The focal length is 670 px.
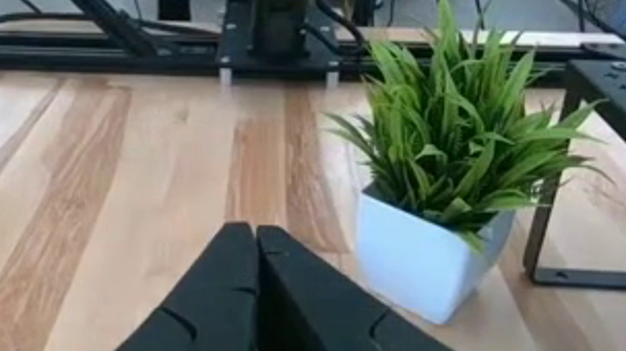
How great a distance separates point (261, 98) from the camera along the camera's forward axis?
619mm

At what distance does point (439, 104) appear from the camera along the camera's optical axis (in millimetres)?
327

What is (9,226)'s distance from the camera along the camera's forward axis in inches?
16.39

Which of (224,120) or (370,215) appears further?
(224,120)

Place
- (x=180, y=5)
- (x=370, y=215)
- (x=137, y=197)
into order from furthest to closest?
(x=180, y=5) > (x=137, y=197) > (x=370, y=215)

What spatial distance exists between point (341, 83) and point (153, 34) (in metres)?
0.219

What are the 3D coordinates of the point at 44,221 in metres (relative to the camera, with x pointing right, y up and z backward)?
(-0.178, -0.031, -0.425)

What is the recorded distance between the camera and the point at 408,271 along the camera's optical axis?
0.371m

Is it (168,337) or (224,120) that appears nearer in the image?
(168,337)

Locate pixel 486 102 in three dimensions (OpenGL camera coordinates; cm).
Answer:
(7.9, 3.5, -33.1)

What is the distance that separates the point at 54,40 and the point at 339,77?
0.299 meters

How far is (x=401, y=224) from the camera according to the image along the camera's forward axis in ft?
1.165

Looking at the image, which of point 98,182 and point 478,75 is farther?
point 98,182

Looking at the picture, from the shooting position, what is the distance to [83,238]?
41.4 cm

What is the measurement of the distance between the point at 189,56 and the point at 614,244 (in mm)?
392

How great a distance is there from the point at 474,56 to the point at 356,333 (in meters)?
0.290

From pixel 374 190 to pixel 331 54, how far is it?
1.085 feet

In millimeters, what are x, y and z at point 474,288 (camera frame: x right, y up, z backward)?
(89, -64, -411)

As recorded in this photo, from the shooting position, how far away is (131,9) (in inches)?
33.79

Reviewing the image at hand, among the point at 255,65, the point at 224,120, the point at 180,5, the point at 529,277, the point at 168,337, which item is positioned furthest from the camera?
the point at 180,5

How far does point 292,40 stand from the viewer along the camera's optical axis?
2.148 ft

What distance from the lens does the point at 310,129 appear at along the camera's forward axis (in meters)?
0.572

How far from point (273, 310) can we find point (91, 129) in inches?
19.45
